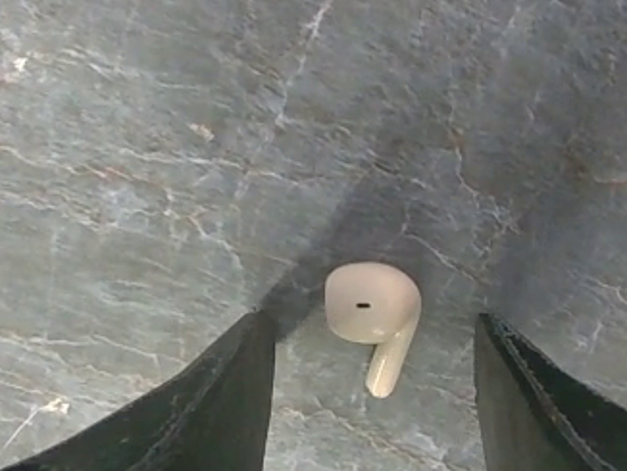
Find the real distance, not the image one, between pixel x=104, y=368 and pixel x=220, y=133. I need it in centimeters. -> ~6.0 cm
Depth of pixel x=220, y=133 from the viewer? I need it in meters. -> ~0.138 m
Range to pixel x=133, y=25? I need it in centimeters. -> ~13.1 cm
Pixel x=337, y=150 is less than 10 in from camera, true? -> yes
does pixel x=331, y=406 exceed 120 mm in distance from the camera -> yes
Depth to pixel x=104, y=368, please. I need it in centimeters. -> ~16.3 cm
